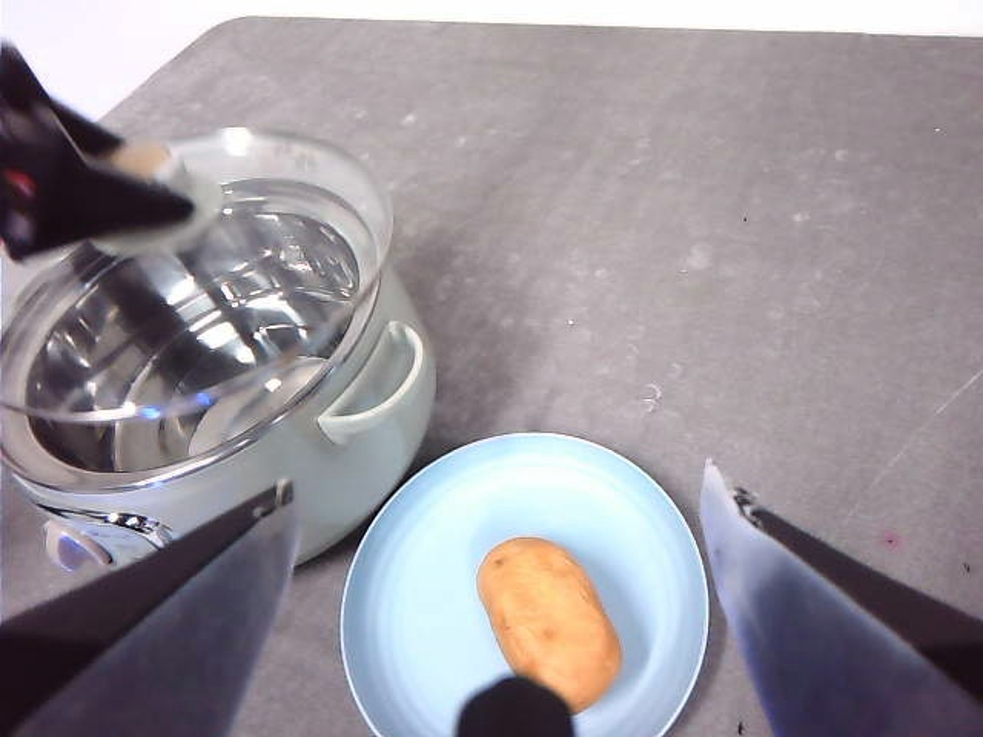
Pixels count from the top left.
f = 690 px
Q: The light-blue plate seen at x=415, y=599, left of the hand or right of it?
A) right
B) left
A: B) left
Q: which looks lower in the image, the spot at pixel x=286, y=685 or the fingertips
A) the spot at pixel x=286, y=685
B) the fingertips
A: A) the spot at pixel x=286, y=685
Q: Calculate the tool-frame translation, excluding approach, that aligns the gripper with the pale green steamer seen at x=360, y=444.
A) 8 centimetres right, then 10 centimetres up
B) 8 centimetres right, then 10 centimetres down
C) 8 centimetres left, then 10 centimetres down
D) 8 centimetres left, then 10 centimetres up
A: C) 8 centimetres left, then 10 centimetres down
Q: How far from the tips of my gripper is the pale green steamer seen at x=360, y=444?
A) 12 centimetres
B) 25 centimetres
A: B) 25 centimetres
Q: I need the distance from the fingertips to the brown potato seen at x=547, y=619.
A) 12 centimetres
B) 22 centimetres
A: B) 22 centimetres
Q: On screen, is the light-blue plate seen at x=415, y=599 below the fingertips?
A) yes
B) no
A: A) yes
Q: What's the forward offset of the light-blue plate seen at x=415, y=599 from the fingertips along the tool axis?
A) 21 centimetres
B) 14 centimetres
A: A) 21 centimetres
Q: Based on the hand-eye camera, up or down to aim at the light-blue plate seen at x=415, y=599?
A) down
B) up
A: A) down
